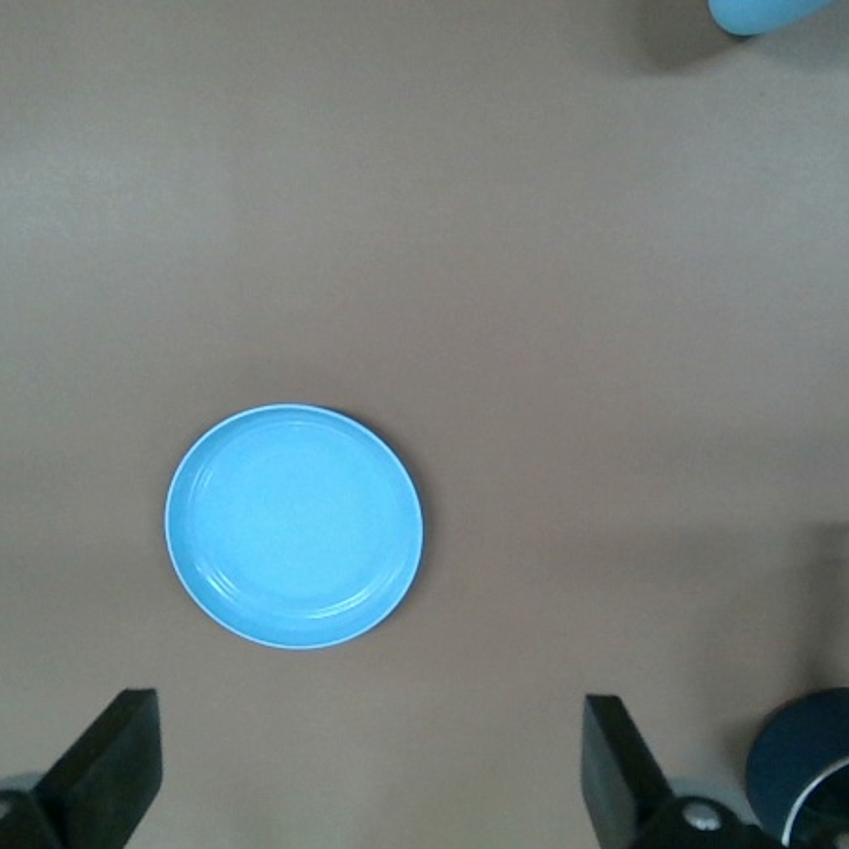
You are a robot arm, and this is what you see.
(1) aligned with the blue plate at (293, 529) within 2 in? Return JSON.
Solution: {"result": false}
